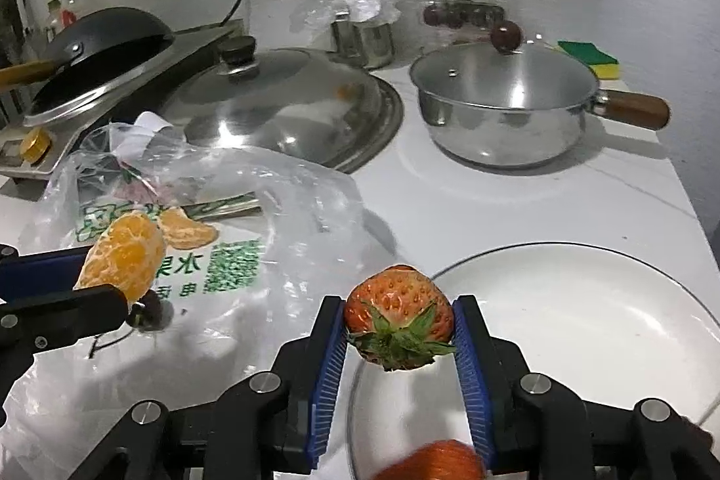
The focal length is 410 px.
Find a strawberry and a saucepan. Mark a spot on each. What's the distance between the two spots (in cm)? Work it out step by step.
Strawberry: at (398, 317), depth ≈ 10.7 cm
Saucepan: at (460, 83), depth ≈ 35.3 cm
Difference across the image ≈ 14.9 cm
Depth difference = 35.3 − 10.7 = 24.6 cm
Total distance = √(difference across the image² + depth difference²) = √(14.9² + 24.6²) = 28.8 cm
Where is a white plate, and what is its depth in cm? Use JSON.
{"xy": [598, 320], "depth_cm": 19.7}
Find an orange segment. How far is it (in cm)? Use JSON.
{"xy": [125, 258], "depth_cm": 12.9}
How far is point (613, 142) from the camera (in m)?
0.36
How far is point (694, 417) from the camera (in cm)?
13.6
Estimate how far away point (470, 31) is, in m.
0.43
